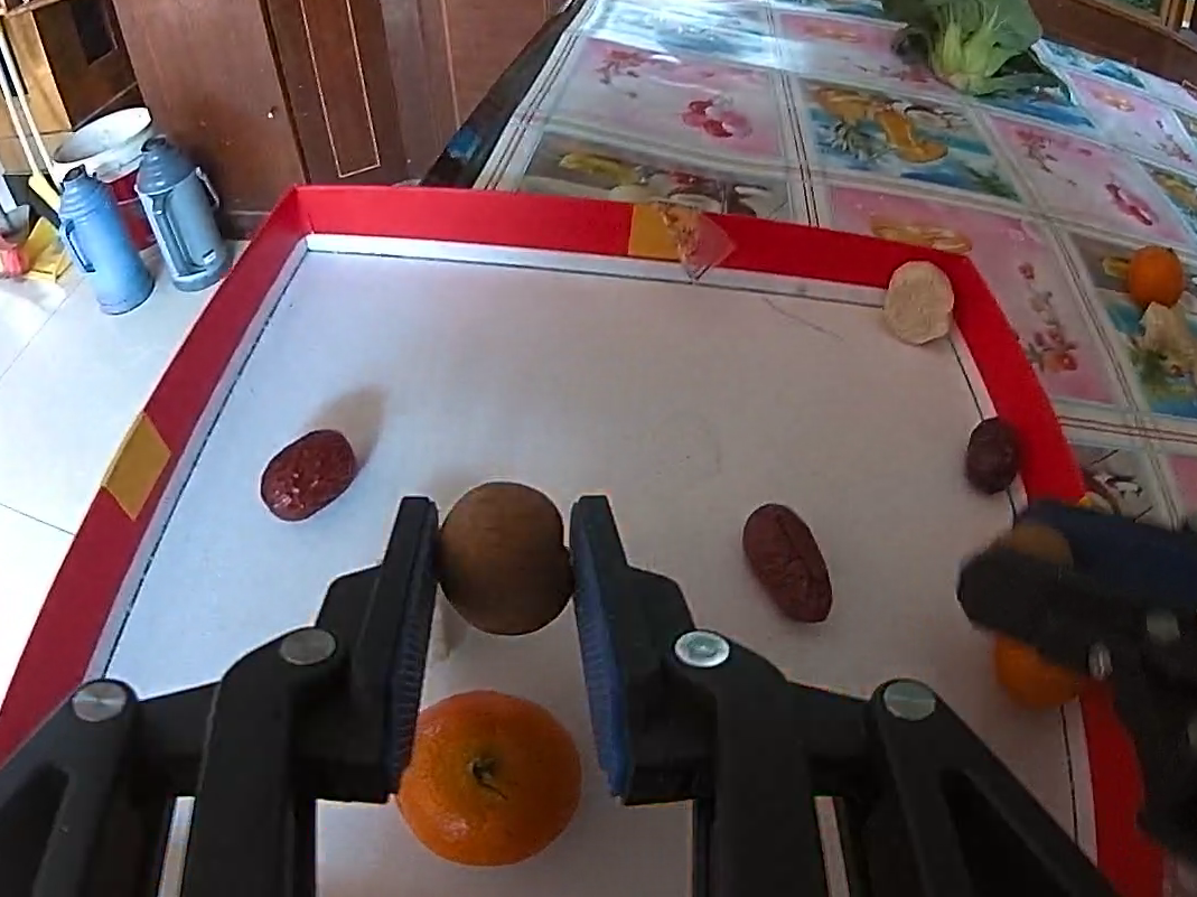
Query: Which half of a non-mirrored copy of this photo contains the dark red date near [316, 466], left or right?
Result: left
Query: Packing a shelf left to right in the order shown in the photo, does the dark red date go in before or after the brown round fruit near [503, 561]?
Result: before
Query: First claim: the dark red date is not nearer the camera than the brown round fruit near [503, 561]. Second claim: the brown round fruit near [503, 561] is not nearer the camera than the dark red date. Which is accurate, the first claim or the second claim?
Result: the first claim
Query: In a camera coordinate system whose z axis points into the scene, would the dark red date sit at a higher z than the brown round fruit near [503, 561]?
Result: yes
